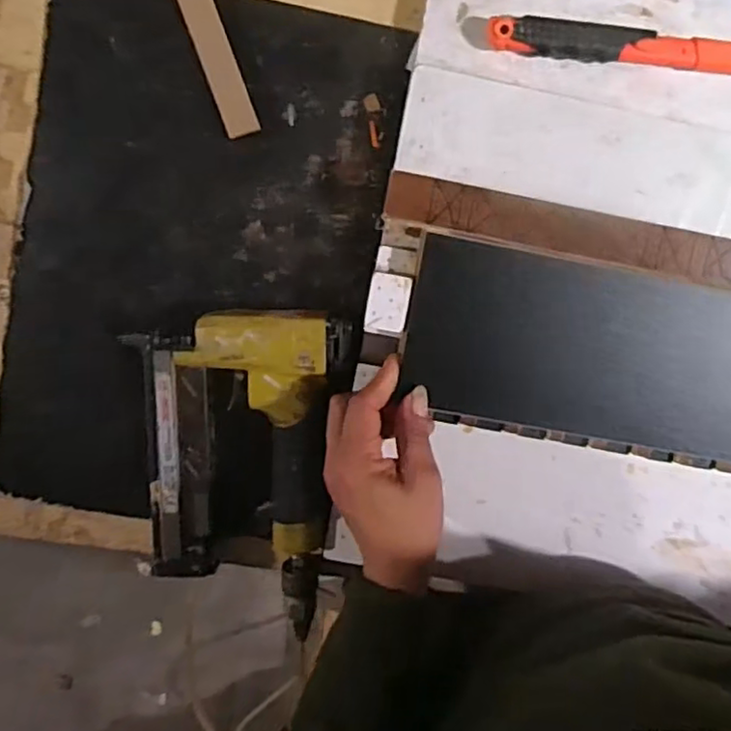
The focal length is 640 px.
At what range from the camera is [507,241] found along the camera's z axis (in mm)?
396

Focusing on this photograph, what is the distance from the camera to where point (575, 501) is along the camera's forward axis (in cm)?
46.8

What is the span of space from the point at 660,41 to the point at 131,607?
4.354 feet

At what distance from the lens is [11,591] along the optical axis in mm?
1349

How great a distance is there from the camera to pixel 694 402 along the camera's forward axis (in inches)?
16.60

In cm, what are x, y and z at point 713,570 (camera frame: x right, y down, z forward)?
(26.1, 15.1, 46.5)

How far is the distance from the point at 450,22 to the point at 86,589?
1246 millimetres

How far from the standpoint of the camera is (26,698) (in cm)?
131.4

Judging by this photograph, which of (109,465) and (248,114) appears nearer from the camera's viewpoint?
(248,114)

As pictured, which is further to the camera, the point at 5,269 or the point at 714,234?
the point at 5,269

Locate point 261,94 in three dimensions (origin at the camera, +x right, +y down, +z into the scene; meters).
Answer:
(-0.069, -0.188, 0.434)

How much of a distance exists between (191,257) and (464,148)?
0.212 m

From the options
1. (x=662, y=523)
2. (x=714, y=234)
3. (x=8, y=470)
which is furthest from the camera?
(x=8, y=470)

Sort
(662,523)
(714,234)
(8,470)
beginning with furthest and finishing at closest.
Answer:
(8,470), (662,523), (714,234)

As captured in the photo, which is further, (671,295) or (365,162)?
(365,162)

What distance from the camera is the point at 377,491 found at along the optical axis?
38.5cm

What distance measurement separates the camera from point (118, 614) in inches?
52.55

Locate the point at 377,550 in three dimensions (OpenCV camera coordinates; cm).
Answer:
(1.0, 10.6, 39.1)

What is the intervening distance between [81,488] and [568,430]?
362mm

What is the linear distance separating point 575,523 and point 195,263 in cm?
33.6

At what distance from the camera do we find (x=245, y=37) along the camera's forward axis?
16.79 inches

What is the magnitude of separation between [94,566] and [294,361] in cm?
105.0

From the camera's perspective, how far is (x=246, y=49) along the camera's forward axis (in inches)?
16.87
